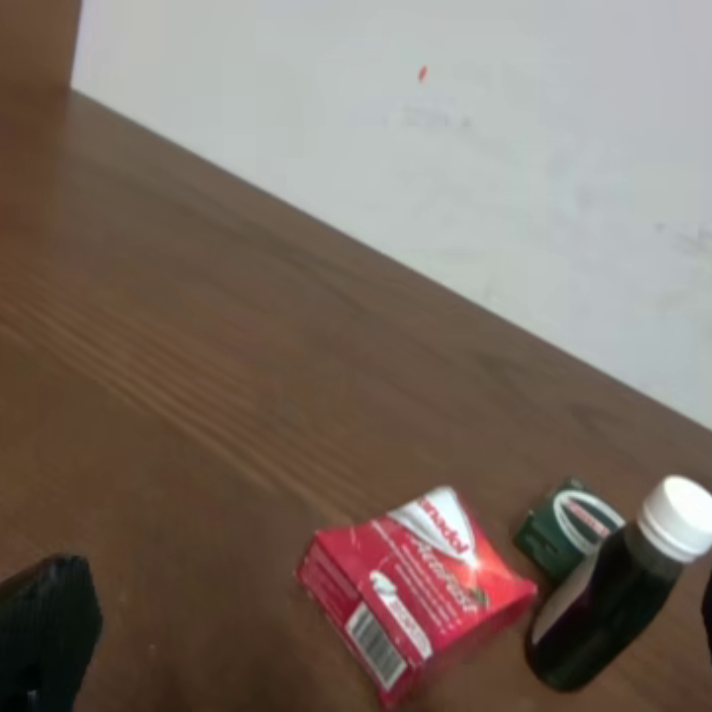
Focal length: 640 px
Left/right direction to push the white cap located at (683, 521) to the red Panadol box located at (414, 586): left.
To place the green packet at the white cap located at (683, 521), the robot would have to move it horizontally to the right in the image.
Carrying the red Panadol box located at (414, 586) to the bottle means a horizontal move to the right in the frame.
